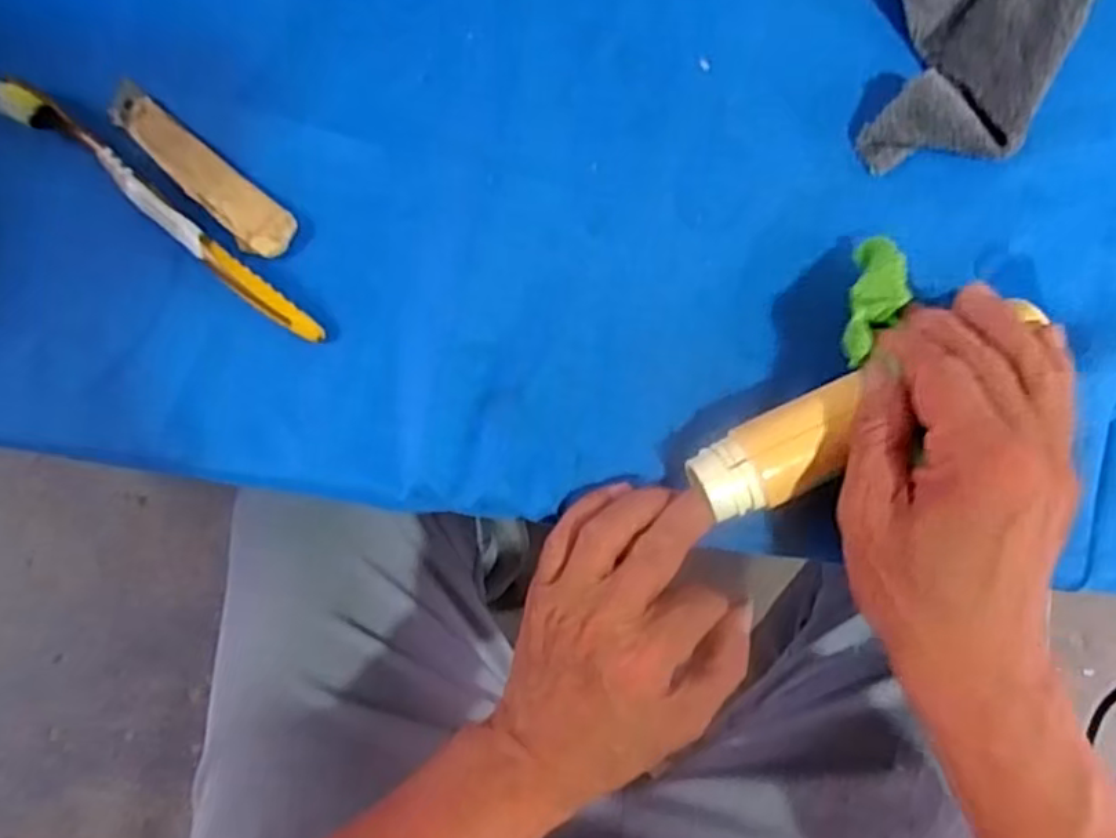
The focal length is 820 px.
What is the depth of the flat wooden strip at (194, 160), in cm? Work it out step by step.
Edges: (112, 104), (288, 250)
Physical size ≈ 10.3 cm
Size in pixels = √((288 - 112)² + (250 - 104)²) = 229 px
Distance = focal length × physical size / size in pixels = 820 × 10.3 / 229 = 36.9 cm
